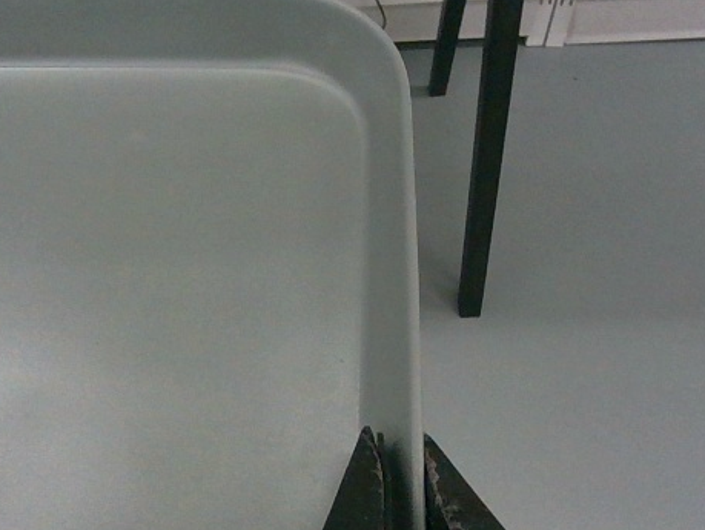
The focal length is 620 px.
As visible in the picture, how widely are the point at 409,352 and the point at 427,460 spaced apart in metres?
0.015

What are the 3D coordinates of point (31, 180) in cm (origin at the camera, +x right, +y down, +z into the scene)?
(-7.0, -1.8, 13.2)

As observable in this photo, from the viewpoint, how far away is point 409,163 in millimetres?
116

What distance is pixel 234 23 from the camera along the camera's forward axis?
14.0 centimetres

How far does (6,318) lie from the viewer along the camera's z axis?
115mm

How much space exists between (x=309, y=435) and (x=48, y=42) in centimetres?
11.2

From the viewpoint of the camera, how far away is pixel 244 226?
127mm

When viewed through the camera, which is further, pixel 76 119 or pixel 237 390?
pixel 76 119

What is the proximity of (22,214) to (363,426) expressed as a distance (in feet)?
0.279

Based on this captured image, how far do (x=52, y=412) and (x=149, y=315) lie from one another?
0.081 ft

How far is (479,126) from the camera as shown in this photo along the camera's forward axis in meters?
0.858

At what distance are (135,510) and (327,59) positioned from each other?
0.101 metres

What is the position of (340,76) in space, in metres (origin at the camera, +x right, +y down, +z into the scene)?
(-0.003, -0.042, 0.141)

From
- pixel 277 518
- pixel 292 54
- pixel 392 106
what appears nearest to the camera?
pixel 277 518

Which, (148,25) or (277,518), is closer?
(277,518)

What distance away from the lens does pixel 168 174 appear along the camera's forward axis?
0.437ft

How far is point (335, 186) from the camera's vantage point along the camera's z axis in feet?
0.437

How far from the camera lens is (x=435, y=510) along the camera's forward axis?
0.251 ft

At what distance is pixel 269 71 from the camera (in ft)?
0.481

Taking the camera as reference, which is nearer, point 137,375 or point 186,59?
point 137,375

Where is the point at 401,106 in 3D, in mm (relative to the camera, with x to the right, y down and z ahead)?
(9, -30, 120)

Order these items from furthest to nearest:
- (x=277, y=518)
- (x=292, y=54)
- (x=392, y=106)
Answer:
(x=292, y=54)
(x=392, y=106)
(x=277, y=518)

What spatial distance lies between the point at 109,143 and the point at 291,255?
0.050m
